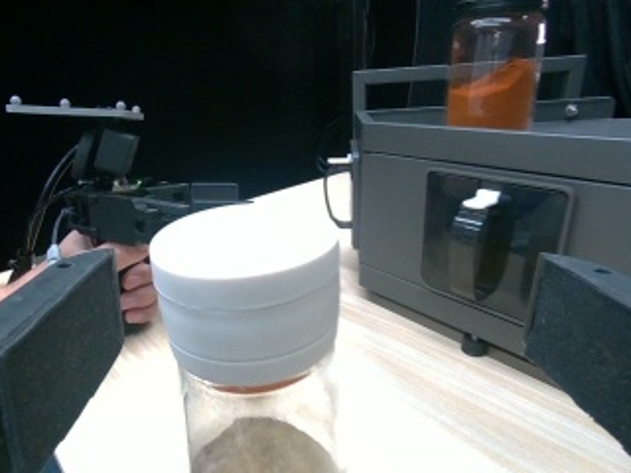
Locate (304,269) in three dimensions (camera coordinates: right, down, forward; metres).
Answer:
(-0.003, 0.008, 0.107)

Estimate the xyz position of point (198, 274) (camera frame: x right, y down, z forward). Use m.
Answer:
(-0.029, 0.010, 0.105)

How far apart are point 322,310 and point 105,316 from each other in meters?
0.06

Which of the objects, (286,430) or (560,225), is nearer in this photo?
(286,430)

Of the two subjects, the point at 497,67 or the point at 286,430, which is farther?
the point at 497,67

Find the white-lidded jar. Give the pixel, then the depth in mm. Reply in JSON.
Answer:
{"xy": [247, 326], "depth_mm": 107}

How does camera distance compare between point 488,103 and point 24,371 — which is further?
point 488,103

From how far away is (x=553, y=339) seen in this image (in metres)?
0.09

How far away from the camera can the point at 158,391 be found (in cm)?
26.1

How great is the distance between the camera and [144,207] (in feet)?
0.85

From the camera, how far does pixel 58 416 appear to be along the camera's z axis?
67 millimetres

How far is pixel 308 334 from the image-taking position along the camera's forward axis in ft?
0.38

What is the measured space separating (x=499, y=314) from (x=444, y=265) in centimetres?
4.4

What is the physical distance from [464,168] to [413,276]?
0.09m

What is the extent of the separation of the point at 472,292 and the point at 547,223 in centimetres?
5.5

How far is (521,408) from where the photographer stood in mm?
248

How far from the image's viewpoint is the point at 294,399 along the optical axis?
0.12 m

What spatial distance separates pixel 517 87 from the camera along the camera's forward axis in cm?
28.1
